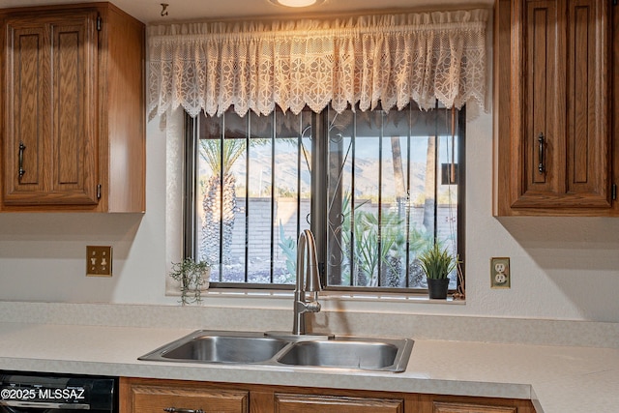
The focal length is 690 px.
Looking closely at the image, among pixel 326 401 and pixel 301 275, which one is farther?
pixel 301 275

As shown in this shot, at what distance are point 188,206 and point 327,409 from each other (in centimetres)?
125

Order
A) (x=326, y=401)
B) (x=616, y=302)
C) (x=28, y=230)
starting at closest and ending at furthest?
(x=326, y=401) → (x=616, y=302) → (x=28, y=230)

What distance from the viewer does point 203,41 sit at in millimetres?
2803

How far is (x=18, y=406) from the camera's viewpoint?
225 cm

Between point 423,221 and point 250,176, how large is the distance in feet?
2.52

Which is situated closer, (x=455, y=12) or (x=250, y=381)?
(x=250, y=381)

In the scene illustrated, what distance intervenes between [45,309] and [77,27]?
1.19m

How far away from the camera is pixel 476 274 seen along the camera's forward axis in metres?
2.63

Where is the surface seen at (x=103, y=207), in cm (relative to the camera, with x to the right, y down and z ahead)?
(-77, 0, 257)

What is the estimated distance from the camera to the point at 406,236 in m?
2.84

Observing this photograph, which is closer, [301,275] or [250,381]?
[250,381]

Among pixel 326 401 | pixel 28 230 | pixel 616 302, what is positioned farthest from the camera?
pixel 28 230

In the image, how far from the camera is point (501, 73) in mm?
2402

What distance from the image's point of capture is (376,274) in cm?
286

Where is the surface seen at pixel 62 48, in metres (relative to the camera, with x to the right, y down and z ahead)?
(-0.93, -0.60, 2.59)

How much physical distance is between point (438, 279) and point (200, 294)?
0.97 metres

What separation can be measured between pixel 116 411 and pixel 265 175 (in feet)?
3.90

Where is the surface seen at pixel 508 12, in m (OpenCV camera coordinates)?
(0.70, -0.69, 2.42)

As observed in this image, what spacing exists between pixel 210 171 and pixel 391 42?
3.17 feet

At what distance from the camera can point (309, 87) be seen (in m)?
2.71

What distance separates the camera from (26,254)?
2992 millimetres

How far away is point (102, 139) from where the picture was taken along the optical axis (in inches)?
101
